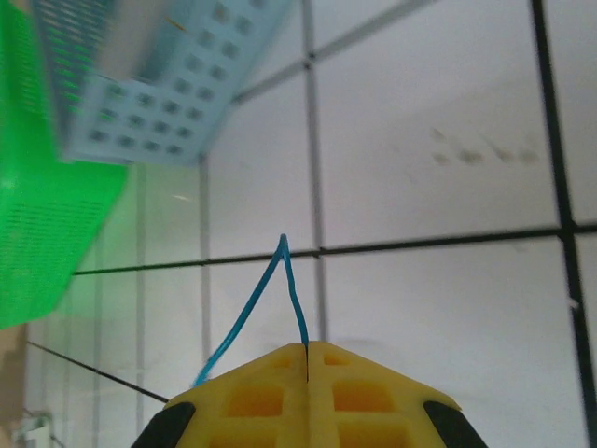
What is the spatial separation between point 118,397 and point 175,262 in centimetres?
15.7

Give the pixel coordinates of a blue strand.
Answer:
(284,250)

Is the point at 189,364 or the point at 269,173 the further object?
the point at 189,364

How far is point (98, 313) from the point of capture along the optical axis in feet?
1.235

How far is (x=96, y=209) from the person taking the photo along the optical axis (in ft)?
1.118

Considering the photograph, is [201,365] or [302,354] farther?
[201,365]

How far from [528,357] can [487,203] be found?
2.07 inches

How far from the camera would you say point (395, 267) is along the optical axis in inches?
5.99

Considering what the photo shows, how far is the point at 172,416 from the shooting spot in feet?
0.199

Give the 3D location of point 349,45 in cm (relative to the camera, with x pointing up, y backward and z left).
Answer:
(8.7, -17.5, -2.4)

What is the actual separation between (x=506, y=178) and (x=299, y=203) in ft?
0.316

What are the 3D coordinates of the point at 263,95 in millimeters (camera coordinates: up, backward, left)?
(77, -216, 20)

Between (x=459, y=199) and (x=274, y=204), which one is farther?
(x=274, y=204)

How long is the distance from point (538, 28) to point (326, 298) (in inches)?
5.17

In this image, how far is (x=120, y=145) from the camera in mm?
212

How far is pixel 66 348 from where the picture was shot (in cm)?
44.0

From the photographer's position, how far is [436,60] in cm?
14.5

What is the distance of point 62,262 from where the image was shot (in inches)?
15.07
